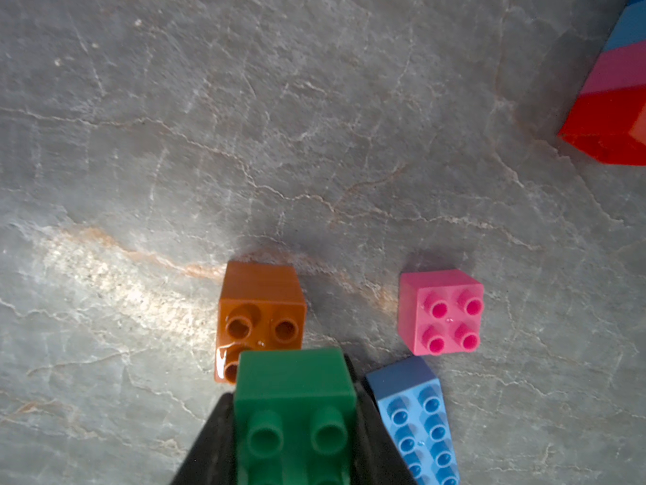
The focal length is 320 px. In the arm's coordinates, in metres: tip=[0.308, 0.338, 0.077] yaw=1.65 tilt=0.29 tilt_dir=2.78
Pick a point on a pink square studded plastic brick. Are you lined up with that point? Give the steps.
Pink square studded plastic brick: pixel (441, 298)
Where the gripper would land: (291, 415)
Error right in the image ~ 0.071 m
Error up in the image ~ 0.013 m
Image right, in the arm's axes = (cos(yaw), sin(yaw)) = (cos(1.65), sin(1.65)) = (-0.079, 0.997)
Image up, in the arm's axes = (-sin(yaw), cos(yaw)) = (-0.997, -0.079)
Move = error right * image right + error up * image up = 0.071 * (-0.079, 0.997) + 0.013 * (-0.997, -0.079) = (-0.019, 0.070) m
New position = tip + move = (0.308, 0.338) + (-0.019, 0.070) = (0.289, 0.408) m
Distance to move = sqrt((-0.019)**2 + 0.070**2) = 0.073 m
Lined up (within 0.02 m)? 0.073 >= 0.02, so no
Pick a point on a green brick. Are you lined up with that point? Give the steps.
Green brick: pixel (294, 402)
Where the gripper would land: (291, 415)
Error right in the image ~ -0.001 m
Error up in the image ~ 0.013 m
Image right, in the arm's axes = (cos(yaw), sin(yaw)) = (cos(1.65), sin(1.65)) = (-0.079, 0.997)
Image up, in the arm's axes = (-sin(yaw), cos(yaw)) = (-0.997, -0.079)
Move = error right * image right + error up * image up = -0.001 * (-0.079, 0.997) + 0.013 * (-0.997, -0.079) = (-0.013, -0.002) m
New position = tip + move = (0.308, 0.338) + (-0.013, -0.002) = (0.295, 0.336) m
Distance to move = sqrt((-0.013)**2 + (-0.002)**2) = 0.013 m
Lined up (within 0.02 m)? 0.013 < 0.02, so yes
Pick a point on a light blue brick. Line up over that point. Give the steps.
Light blue brick: pixel (403, 384)
Where the gripper would land: (291, 415)
Error right in the image ~ 0.062 m
Error up in the image ~ -0.031 m (measured parallel to the ground, though from here the point appears above the landing spot)
Image right, in the arm's axes = (cos(yaw), sin(yaw)) = (cos(1.65), sin(1.65)) = (-0.079, 0.997)
Image up, in the arm's axes = (-sin(yaw), cos(yaw)) = (-0.997, -0.079)
Move = error right * image right + error up * image up = 0.062 * (-0.079, 0.997) + (-0.031) * (-0.997, -0.079) = (0.026, 0.064) m
New position = tip + move = (0.308, 0.338) + (0.026, 0.064) = (0.334, 0.402) m
Distance to move = sqrt(0.026**2 + 0.064**2) = 0.069 m
Lined up before the move (within 0.02 m)? 0.069 >= 0.02, so no
